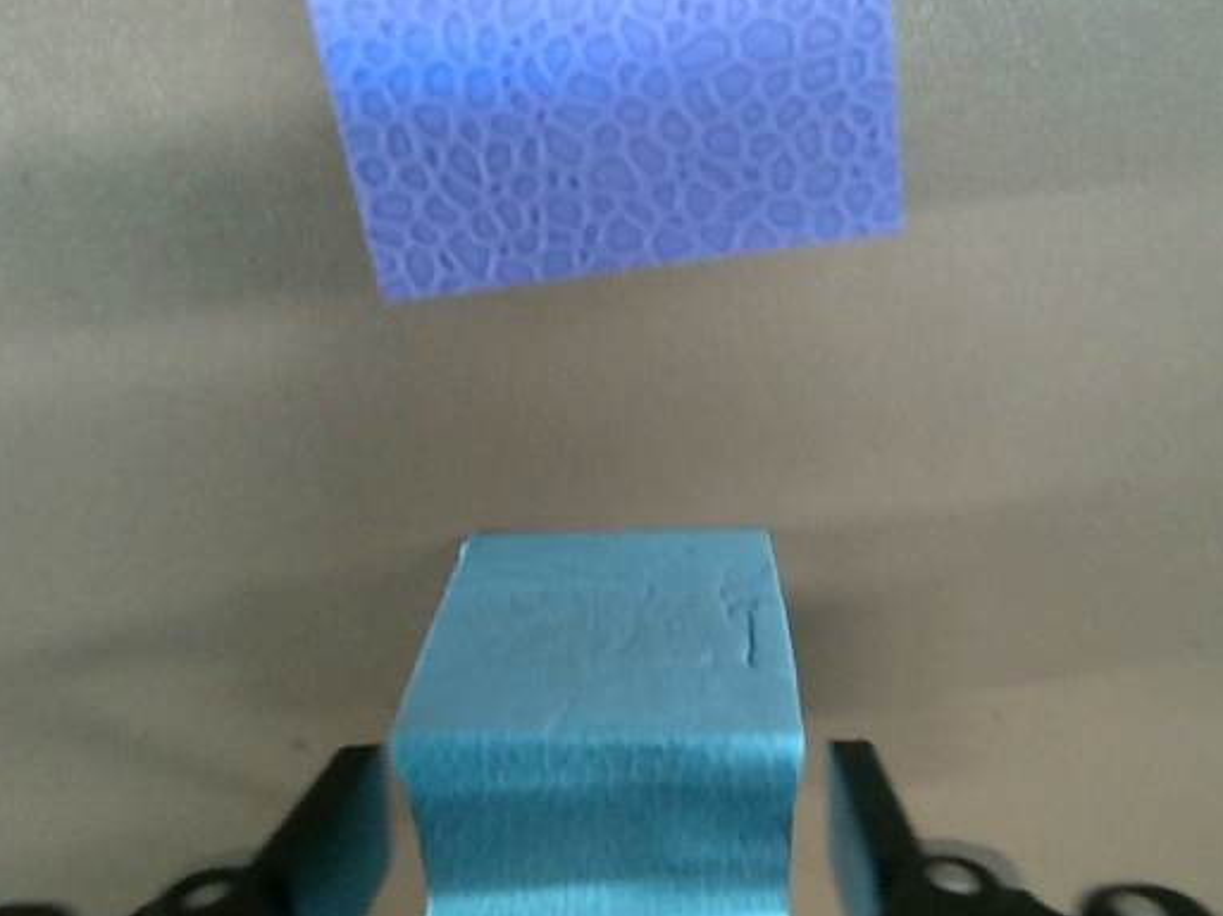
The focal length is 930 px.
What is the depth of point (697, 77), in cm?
9.8
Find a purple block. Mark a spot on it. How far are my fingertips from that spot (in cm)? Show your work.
Where the fingertips would meet: pixel (608, 778), depth ≈ 16.4 cm
Purple block: pixel (604, 70), depth ≈ 9.8 cm
Ahead = object depth − fingertip depth = 9.8 − 16.4 = -6.6 cm
Right of the fingertips ≈ 0.4 cm
Down from the fingertips ≈ -9.9 cm
Distance = √(ahead² + right² + down²) = √((-6.6)² + 0.4² + (-9.9)²) = 11.9 cm
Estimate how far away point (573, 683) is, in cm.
13.8
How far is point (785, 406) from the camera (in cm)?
16.9
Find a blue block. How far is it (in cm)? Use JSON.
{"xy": [604, 821], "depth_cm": 13.1}
